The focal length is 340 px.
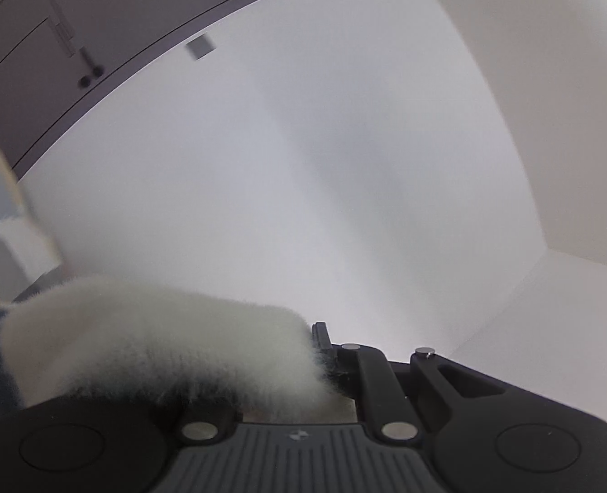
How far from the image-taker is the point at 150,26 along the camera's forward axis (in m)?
1.050

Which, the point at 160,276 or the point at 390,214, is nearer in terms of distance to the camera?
the point at 160,276

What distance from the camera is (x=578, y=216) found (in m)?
1.502

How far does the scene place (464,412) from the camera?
63 mm

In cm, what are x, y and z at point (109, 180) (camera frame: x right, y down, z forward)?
(-73.4, -25.3, 112.7)

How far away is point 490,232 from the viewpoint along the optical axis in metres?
1.668

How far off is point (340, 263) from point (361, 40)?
3.281ft

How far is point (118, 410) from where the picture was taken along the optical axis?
0.206 feet

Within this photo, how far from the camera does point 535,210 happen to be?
5.774ft

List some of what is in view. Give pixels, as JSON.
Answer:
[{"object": "fluffy white garment", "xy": [156, 338]}]

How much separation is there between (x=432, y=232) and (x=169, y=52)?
1.407 metres

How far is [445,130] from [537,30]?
73.1 centimetres

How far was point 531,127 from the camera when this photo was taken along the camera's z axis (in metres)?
1.447

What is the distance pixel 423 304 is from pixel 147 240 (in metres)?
1.300

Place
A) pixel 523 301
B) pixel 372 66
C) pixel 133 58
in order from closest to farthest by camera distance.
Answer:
pixel 133 58
pixel 372 66
pixel 523 301

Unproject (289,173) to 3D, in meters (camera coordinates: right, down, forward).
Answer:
(-0.053, -0.285, 1.319)

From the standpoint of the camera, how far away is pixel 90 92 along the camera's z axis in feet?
3.391
